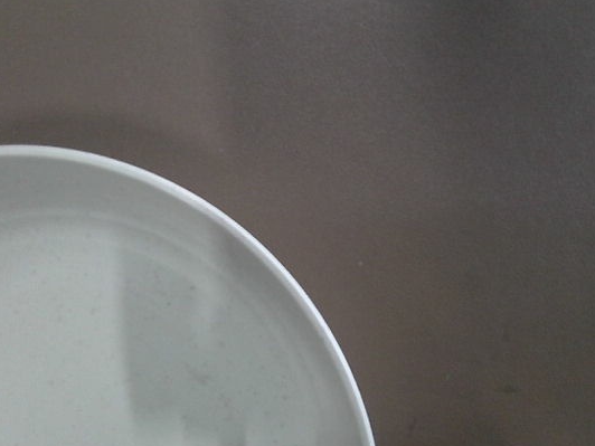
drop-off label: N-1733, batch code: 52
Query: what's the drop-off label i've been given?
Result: the drop-off label is N-1733.
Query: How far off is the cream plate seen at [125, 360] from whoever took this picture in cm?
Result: about 17.0cm
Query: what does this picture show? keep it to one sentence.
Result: part of a round, pale dish with a raised rim sits at the lower left on a plain brownish-grey surface.
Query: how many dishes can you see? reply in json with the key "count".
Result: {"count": 1}
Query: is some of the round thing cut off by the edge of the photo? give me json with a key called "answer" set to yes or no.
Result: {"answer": "yes"}
